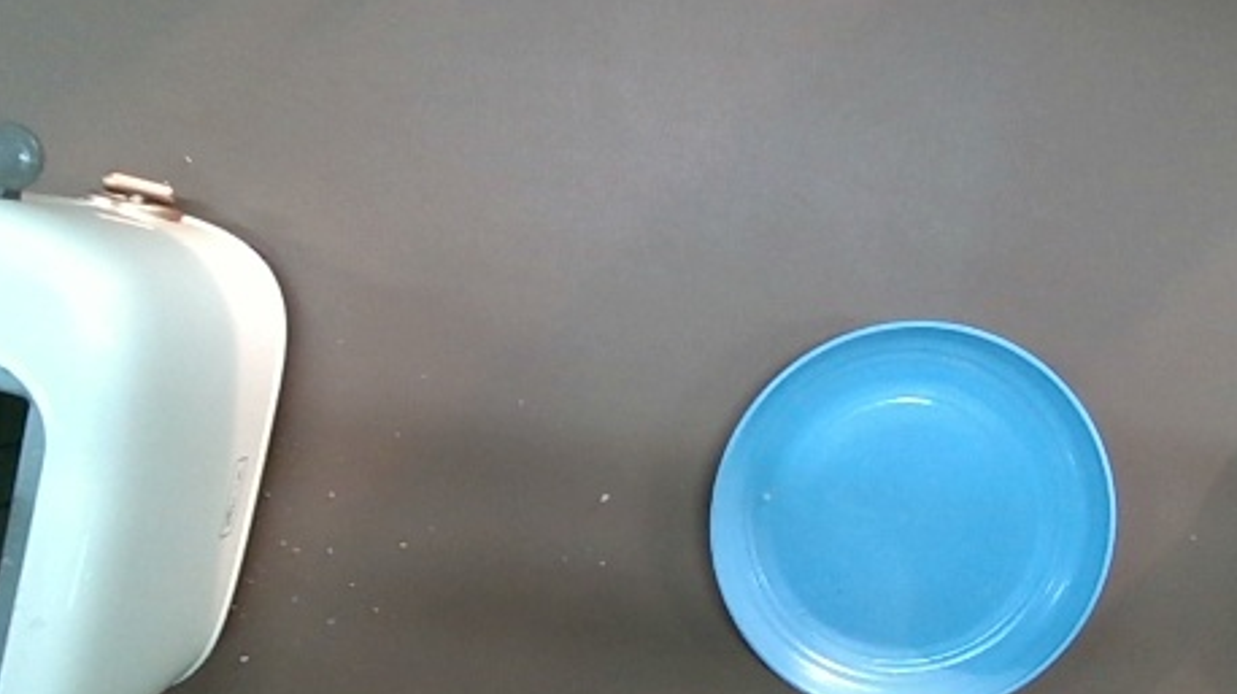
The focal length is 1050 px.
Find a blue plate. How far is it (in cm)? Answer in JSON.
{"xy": [911, 500], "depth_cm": 53.0}
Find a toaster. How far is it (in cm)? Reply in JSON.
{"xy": [71, 357], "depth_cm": 35.0}
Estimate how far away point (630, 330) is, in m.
0.519
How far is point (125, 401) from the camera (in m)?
0.360
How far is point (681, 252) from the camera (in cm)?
51.6
